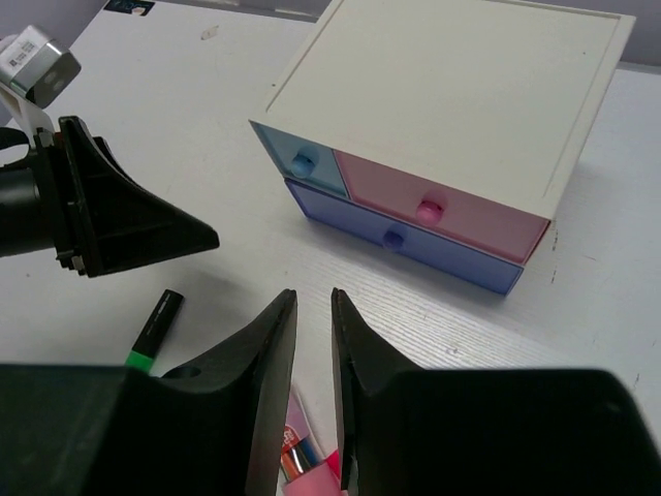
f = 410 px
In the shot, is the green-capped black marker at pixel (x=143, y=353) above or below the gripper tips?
below
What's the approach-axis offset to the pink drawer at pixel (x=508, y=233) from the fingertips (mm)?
105 millimetres
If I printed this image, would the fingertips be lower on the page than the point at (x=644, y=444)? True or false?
false
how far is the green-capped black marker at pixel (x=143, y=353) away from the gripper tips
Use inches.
13.6 inches
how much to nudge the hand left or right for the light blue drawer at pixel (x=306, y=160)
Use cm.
1.5 centimetres left
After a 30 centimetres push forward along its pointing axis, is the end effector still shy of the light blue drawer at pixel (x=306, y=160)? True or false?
false
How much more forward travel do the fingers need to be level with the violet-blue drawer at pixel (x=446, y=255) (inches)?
5.7 inches
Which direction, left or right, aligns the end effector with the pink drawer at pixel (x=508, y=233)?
right
